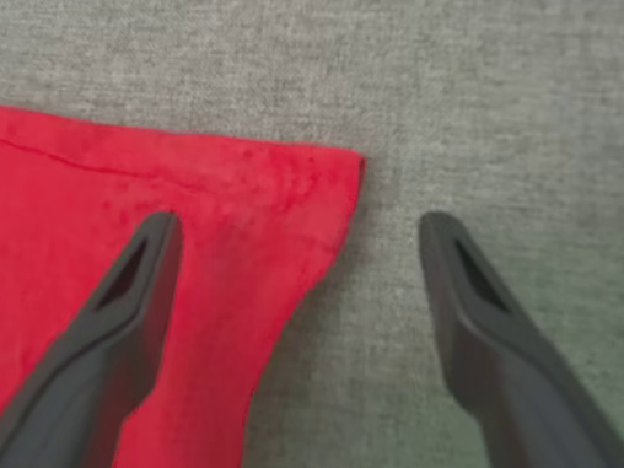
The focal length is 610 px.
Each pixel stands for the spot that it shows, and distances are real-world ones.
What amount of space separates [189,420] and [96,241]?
44 millimetres

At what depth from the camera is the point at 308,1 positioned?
0.446 feet

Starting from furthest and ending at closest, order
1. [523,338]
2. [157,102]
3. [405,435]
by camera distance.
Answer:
[157,102]
[405,435]
[523,338]

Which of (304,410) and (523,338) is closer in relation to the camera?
(523,338)

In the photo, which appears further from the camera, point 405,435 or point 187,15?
point 187,15

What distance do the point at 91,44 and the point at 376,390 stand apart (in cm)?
10.7

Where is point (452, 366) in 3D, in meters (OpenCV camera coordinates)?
(0.020, 0.019, 0.088)

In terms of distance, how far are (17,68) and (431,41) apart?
0.342 feet

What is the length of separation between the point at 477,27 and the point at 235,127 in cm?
5.7

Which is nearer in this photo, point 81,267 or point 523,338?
point 523,338

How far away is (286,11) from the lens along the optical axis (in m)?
0.14

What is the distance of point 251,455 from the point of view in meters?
0.12

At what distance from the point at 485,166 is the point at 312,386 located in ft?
0.19

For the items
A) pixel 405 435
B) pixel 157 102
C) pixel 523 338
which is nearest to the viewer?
pixel 523 338

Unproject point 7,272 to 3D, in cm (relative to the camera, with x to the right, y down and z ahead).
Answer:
(-7.1, 0.9, 13.9)

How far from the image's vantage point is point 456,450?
0.12 m

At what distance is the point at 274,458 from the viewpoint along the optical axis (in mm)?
123

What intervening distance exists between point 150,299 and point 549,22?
0.10m

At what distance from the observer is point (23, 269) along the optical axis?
0.452ft

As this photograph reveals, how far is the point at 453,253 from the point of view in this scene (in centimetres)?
9.5

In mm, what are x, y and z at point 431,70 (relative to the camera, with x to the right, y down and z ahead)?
(26, -35, 127)

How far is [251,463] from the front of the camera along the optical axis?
124 millimetres

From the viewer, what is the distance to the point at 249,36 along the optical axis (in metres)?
0.14
